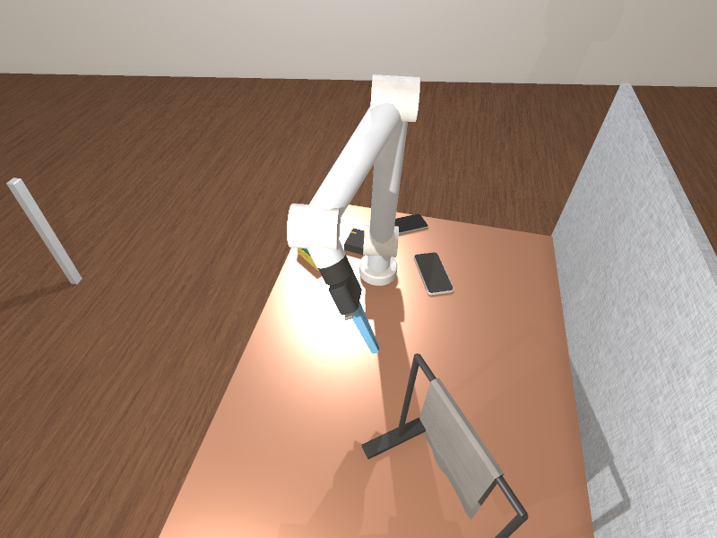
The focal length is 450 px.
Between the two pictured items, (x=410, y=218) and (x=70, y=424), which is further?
(x=70, y=424)

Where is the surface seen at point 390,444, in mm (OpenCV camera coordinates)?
(65, 355, 908)

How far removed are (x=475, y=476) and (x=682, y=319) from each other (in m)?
0.39

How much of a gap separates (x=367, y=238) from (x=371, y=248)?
0.03m

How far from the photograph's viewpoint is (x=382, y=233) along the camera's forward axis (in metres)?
1.10

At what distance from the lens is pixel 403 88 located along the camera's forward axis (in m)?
0.81

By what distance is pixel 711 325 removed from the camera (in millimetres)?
601

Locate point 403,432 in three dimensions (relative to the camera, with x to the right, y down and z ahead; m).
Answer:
(0.094, 0.338, 0.926)

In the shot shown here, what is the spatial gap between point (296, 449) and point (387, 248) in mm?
516

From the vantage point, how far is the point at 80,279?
7.260 ft

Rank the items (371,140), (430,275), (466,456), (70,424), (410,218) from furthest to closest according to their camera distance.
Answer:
(70,424)
(410,218)
(430,275)
(371,140)
(466,456)

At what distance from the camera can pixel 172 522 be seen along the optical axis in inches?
31.86

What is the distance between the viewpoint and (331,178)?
2.626ft

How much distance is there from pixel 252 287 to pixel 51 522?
3.813ft

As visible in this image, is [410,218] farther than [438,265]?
Yes

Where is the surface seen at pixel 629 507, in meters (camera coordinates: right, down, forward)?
(0.435, 0.383, 0.718)

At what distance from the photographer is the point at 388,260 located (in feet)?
3.91

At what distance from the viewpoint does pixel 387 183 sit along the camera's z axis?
0.97m

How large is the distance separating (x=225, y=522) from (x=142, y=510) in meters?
0.93

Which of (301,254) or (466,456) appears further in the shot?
(301,254)

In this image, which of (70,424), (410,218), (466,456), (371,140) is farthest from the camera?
(70,424)

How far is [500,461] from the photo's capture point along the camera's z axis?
2.962 ft

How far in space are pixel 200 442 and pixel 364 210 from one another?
1070 mm
